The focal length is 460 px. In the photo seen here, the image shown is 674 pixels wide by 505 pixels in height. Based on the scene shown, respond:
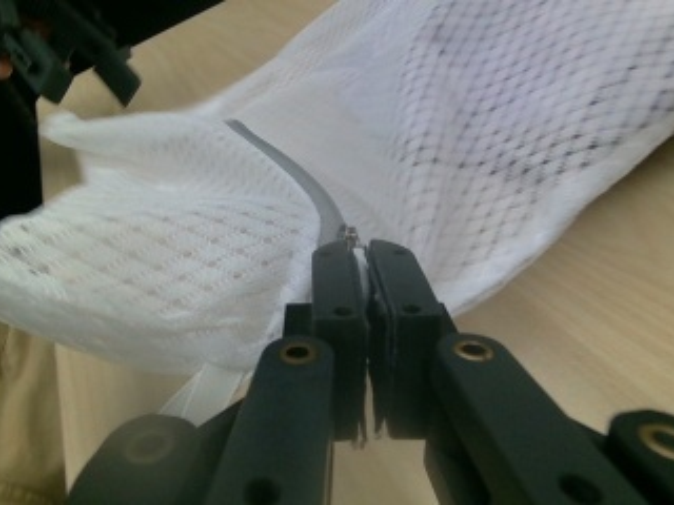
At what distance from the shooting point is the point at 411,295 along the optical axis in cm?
8.4

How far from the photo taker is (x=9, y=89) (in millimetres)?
398

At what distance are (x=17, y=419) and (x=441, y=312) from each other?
0.310 metres

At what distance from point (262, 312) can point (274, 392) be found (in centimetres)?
10.2

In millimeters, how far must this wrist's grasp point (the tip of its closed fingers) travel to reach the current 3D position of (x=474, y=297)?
70

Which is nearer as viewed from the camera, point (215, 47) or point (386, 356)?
point (386, 356)

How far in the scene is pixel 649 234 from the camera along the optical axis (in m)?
0.182

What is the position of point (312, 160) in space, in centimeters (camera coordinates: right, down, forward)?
(-1.3, -4.9, 24.5)

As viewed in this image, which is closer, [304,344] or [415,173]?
[304,344]

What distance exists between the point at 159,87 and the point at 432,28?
0.298m

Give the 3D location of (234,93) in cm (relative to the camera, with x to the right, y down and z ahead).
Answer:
(-7.8, -12.0, 34.3)

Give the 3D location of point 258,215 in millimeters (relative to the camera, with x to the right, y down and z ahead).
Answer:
(-30, -14, 172)

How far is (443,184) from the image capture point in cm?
19.2

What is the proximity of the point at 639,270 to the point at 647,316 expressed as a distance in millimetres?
20

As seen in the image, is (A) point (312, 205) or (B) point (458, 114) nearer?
(A) point (312, 205)

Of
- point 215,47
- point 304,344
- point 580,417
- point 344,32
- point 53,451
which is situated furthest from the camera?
point 215,47

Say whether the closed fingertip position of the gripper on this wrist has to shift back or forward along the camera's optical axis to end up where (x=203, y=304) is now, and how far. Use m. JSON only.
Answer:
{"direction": "forward", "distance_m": 0.049}

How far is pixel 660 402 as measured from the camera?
0.468 feet

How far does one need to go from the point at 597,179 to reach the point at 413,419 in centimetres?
13.6

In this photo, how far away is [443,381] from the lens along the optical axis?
0.222 feet

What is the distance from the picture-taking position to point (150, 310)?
16.0 centimetres

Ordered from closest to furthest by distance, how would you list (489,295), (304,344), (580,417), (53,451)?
(304,344)
(580,417)
(489,295)
(53,451)

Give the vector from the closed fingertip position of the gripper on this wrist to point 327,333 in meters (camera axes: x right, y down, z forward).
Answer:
(-0.006, 0.007, -0.036)

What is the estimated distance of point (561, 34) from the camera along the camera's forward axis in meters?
0.195

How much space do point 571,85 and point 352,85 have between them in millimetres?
122

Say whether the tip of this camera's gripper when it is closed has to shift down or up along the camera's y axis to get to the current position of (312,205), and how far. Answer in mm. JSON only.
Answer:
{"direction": "up", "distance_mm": 24}

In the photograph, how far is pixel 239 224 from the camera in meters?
0.171
